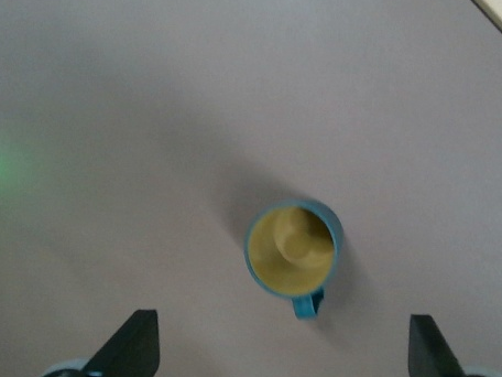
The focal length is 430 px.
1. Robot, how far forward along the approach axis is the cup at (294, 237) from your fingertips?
29.5 centimeters
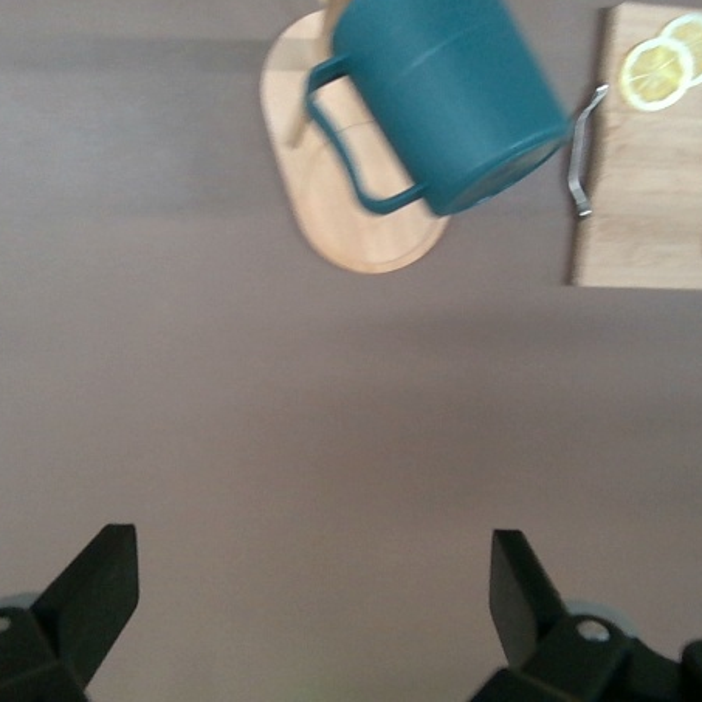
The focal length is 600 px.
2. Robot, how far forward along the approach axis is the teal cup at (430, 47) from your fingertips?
9.9 centimeters
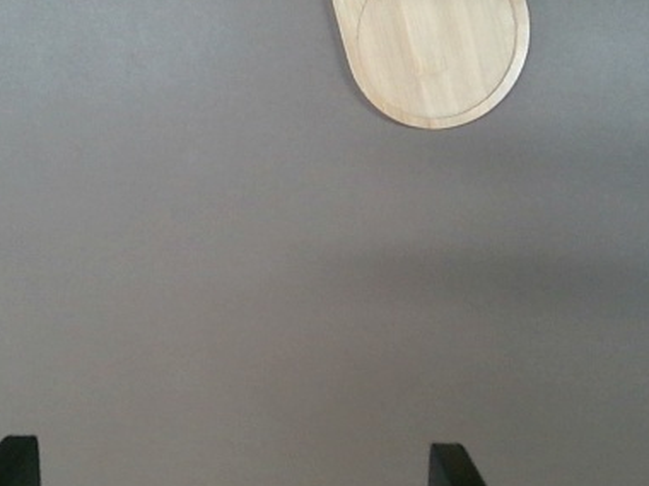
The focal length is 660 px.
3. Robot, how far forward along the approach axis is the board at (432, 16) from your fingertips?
34.5 centimeters
